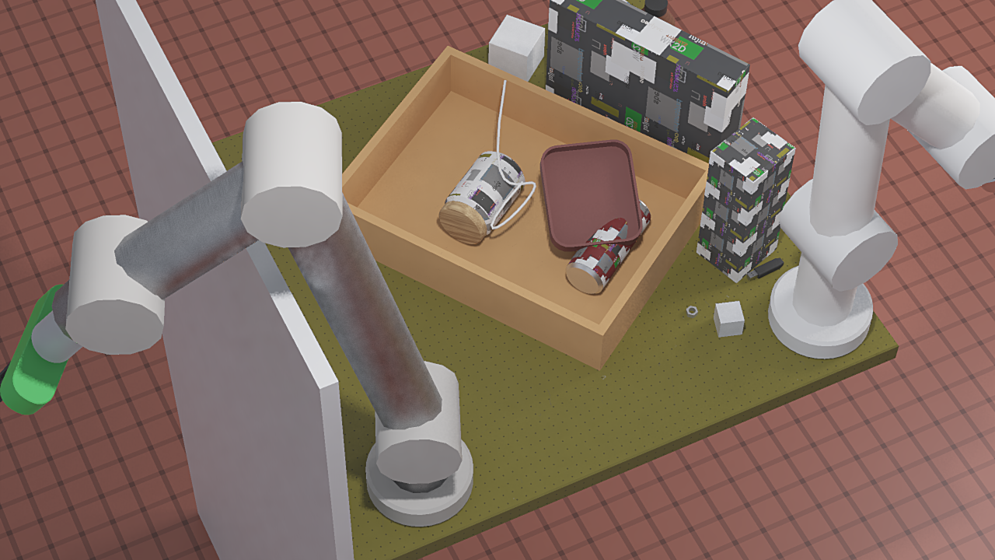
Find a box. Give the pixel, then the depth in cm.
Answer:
(644, 74), 272.1 cm

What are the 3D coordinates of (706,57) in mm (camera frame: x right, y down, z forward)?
(258, -276, 2677)

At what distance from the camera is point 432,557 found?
11.473 ft

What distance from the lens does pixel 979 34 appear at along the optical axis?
4186 millimetres

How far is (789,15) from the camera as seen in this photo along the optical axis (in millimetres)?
4211

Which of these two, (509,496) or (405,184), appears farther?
(405,184)

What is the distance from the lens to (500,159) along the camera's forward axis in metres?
2.73

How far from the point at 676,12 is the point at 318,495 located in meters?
2.08

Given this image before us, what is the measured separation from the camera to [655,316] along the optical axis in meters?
2.68

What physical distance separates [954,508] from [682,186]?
1.06 metres

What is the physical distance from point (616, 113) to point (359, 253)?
75.1cm

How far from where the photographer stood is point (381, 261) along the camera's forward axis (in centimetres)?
272.3

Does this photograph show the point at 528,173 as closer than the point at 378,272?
No

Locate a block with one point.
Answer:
[517,47]

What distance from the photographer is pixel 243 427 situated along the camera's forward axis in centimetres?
270.1

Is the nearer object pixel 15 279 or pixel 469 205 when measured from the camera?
pixel 469 205

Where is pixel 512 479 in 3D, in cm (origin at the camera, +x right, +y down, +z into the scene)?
(1.8, 23.4, 254.1)

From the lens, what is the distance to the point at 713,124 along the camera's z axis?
270.7 cm

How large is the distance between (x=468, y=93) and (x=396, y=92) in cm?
9.9
